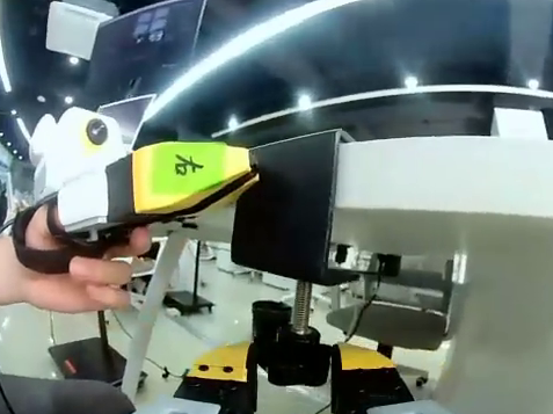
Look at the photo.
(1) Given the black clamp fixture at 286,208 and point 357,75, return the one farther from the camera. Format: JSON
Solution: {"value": "point 357,75"}
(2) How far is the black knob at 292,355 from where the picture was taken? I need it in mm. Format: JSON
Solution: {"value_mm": 89}
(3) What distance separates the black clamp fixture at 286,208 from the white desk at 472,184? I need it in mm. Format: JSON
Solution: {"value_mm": 64}
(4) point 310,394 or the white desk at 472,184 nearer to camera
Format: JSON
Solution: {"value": "white desk at 472,184"}
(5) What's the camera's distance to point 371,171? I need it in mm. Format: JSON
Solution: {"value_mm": 74}
